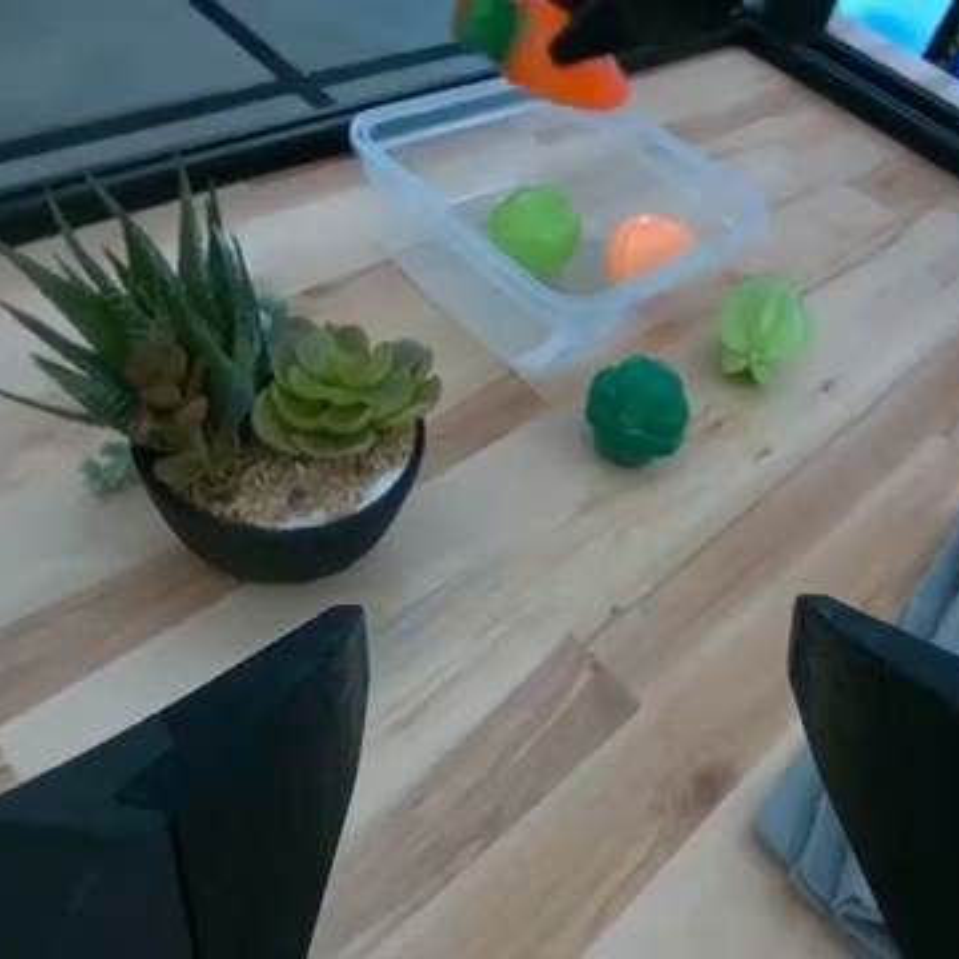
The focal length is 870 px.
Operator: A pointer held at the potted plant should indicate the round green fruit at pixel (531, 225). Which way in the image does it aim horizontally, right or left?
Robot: right
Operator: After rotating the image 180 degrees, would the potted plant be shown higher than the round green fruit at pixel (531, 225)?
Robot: yes
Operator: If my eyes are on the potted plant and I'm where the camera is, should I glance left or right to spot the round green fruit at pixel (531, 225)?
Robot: right
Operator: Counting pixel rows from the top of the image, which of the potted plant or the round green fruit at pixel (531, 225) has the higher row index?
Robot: the potted plant
